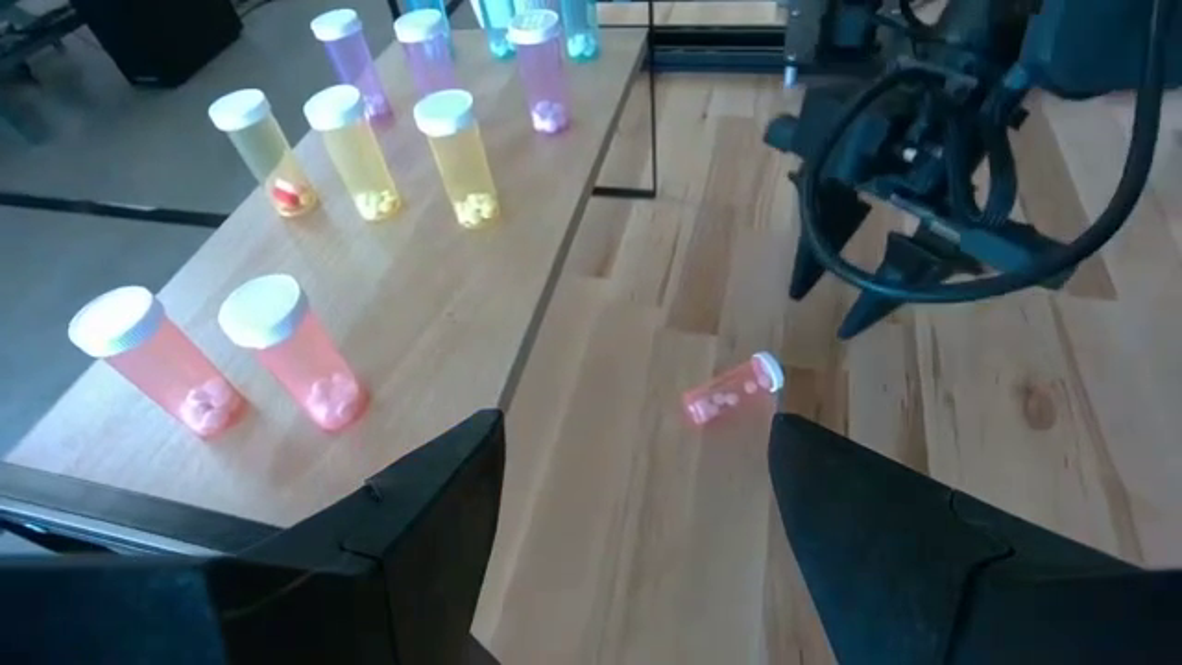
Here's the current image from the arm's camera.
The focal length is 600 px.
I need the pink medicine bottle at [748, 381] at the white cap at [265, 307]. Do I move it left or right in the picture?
left
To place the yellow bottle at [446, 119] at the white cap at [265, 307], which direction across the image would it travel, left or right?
left
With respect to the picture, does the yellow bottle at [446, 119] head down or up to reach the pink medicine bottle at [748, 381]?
down
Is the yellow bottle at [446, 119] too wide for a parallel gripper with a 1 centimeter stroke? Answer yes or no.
yes
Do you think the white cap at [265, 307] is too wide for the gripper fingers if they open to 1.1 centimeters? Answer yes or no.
yes
